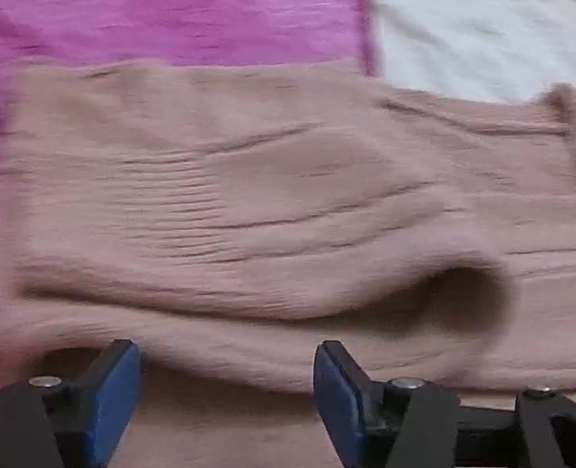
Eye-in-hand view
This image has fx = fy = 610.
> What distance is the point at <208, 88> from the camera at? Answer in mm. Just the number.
318
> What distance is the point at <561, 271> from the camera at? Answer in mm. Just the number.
282
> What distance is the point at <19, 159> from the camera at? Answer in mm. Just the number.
229
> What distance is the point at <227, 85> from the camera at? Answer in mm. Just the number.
324
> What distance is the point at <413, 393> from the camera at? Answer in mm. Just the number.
103
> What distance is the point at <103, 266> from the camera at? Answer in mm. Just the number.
209
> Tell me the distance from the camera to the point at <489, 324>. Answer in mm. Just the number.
216
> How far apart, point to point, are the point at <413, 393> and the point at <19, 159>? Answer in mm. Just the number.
191
